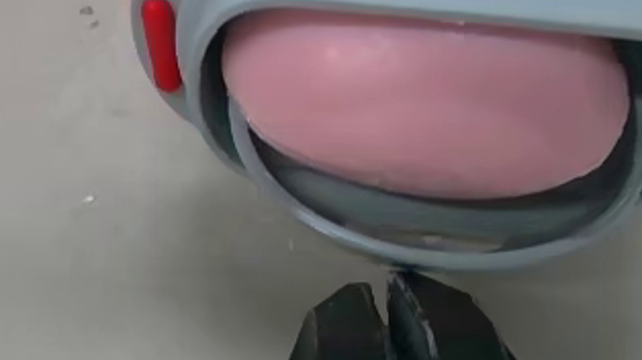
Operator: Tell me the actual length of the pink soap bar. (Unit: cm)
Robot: ~4.3 centimetres.
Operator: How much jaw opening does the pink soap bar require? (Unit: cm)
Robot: ~1.9 centimetres.
